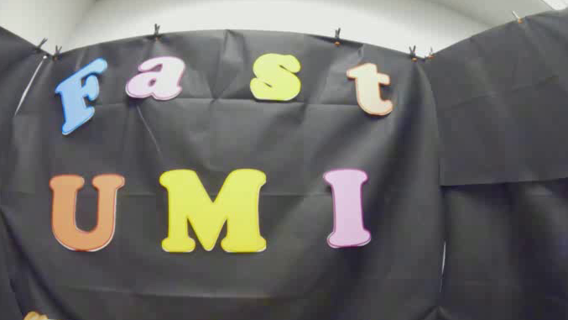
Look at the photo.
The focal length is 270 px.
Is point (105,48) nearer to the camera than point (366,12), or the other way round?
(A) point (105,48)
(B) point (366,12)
A
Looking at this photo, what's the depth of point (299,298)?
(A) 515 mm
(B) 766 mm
B
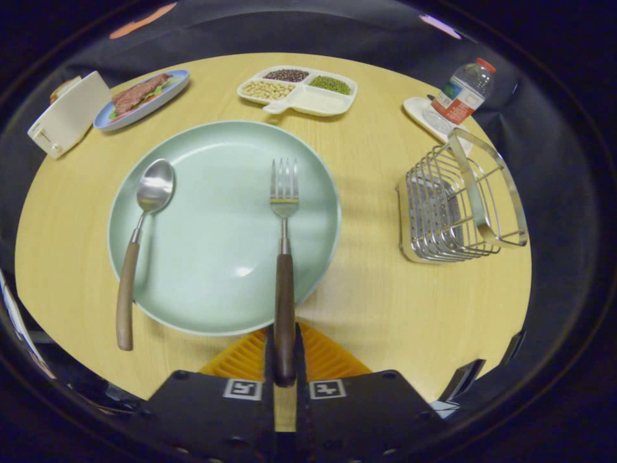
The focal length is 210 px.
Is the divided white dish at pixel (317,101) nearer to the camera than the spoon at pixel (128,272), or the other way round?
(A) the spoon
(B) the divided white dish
A
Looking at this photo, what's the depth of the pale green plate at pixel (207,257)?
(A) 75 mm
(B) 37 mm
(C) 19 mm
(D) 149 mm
D
